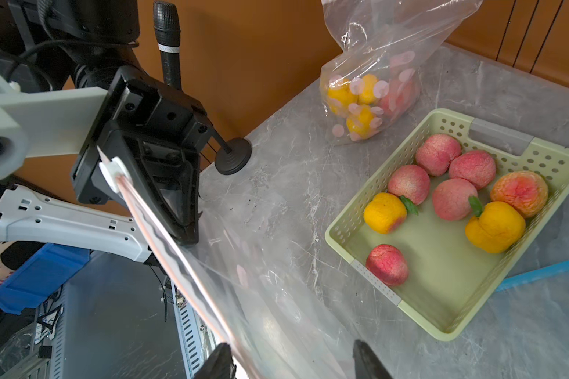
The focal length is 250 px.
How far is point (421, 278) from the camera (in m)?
0.393
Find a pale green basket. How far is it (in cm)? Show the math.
Location: (457, 274)
Edges: (383, 293), (515, 130)
Size in pixels = sqrt((515 - 383)^2 + (293 - 130)^2) = 210 px
True size ≈ 29.4 cm
Distance from the camera = focal length * true size / size in pixels = 250 * 29.4 / 210 = 35.0 cm
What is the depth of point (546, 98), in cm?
44.9
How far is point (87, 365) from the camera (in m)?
0.568
